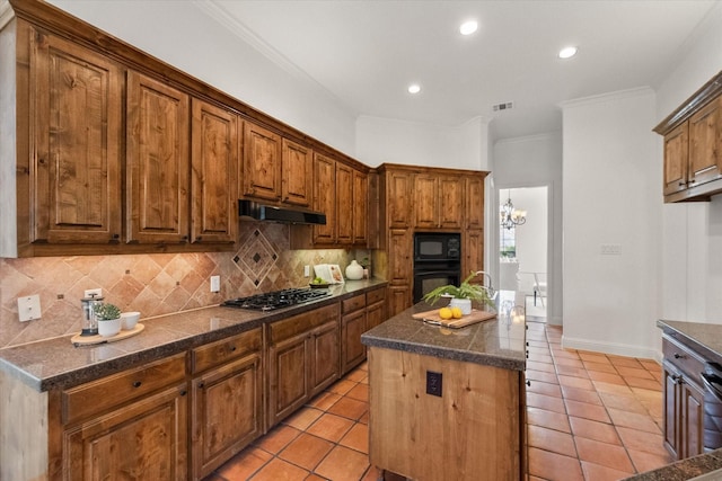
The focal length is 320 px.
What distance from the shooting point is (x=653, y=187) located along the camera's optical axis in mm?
3863

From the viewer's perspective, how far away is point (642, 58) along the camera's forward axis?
129 inches

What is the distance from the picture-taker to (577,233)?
14.0 feet

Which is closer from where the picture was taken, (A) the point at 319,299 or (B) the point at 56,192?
(B) the point at 56,192

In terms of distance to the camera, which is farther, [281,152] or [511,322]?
[281,152]

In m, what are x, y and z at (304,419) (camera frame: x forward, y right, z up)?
(2.55, -0.46, -1.45)

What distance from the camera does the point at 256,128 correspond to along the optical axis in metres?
2.60

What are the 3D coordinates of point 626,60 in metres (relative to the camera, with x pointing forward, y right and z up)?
(3.31, 2.79, 1.89)

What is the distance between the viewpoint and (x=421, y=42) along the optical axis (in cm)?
301

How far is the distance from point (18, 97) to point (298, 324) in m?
2.02

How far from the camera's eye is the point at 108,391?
1.38m

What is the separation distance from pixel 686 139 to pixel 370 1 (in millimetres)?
2572

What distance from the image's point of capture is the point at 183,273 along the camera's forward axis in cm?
234

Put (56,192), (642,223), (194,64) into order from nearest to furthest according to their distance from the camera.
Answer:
(56,192)
(194,64)
(642,223)

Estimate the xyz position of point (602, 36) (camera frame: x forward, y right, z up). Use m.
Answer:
(2.93, 2.24, 1.89)

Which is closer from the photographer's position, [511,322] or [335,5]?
[511,322]

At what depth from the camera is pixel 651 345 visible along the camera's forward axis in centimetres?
389

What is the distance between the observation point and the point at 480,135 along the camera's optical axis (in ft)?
15.9

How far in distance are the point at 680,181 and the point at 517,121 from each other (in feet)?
9.82

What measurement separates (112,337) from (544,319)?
653 cm

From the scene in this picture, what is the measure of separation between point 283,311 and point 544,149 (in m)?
5.42

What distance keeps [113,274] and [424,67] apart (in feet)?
11.2

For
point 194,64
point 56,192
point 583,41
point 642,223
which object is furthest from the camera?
point 642,223
